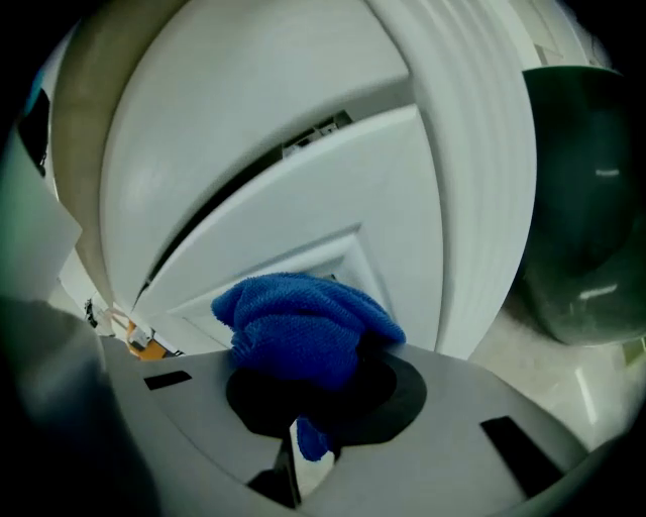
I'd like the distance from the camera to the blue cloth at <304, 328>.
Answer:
The camera sees the blue cloth at <304, 328> at a depth of 0.064 m.
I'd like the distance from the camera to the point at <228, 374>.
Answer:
The camera sees the point at <228, 374> at a depth of 0.049 m.
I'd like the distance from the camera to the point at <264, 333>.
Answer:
The camera sees the point at <264, 333> at a depth of 0.061 m.
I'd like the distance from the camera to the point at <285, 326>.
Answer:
The camera sees the point at <285, 326> at a depth of 0.063 m.
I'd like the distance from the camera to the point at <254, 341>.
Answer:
The camera sees the point at <254, 341> at a depth of 0.061 m.
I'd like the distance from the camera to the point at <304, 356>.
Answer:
The camera sees the point at <304, 356> at a depth of 0.062 m.
